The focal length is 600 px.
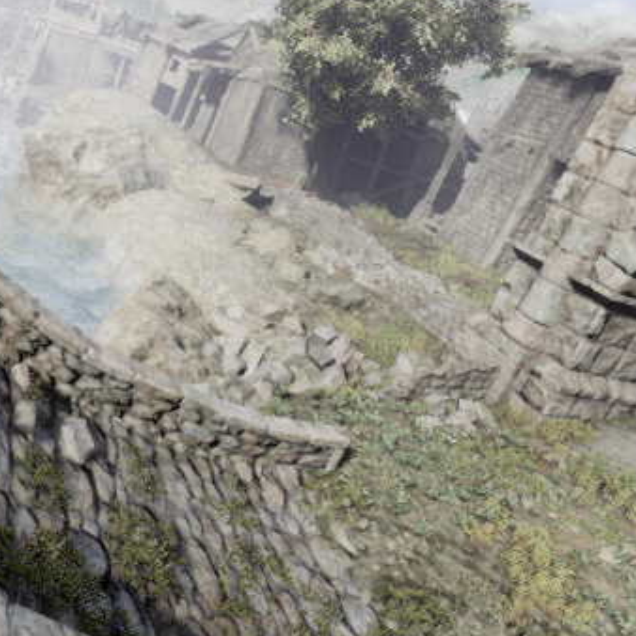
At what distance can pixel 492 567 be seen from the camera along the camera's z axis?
869cm

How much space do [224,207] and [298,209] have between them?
3424 millimetres

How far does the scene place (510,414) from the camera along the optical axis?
12.0 metres

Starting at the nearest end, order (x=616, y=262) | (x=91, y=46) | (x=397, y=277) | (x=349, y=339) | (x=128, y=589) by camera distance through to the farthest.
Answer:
(x=128, y=589) < (x=616, y=262) < (x=349, y=339) < (x=397, y=277) < (x=91, y=46)

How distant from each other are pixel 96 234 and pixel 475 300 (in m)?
11.0

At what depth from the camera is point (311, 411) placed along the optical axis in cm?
1087

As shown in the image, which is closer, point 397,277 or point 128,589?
point 128,589

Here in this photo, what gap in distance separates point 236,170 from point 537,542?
25705 mm

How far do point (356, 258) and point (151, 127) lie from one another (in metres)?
16.2

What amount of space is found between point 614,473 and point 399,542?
369 cm

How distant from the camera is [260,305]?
13398 mm

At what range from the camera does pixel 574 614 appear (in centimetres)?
825

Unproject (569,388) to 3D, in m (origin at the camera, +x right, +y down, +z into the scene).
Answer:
(4.13, 1.07, 11.48)

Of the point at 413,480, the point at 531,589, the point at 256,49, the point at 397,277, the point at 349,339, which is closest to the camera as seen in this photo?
the point at 531,589

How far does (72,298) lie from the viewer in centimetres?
1532

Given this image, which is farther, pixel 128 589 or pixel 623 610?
pixel 623 610

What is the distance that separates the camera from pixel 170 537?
6.20 m

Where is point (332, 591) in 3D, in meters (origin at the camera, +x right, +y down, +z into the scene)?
(0.07, 2.98, 7.46)

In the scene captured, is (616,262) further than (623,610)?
Yes

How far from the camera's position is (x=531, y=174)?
21.2 m

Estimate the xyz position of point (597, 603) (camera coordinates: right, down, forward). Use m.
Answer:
(3.16, 3.23, 8.44)

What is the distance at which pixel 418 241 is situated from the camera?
24473 millimetres

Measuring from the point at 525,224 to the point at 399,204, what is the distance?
14695 millimetres
